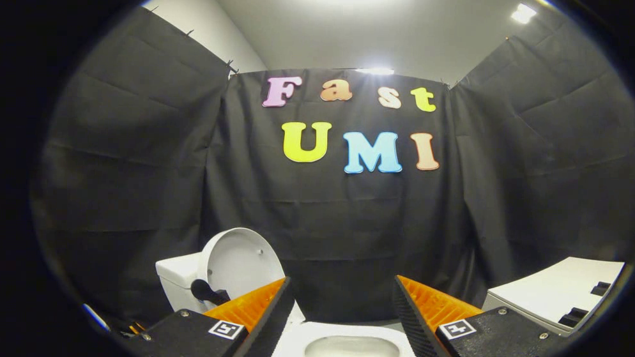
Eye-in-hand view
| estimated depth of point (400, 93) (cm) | 148.0 |
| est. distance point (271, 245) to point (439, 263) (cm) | 104.2 |
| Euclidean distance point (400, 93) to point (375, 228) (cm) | 123.4 |
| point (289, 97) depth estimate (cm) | 150.6 |
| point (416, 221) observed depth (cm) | 112.8 |
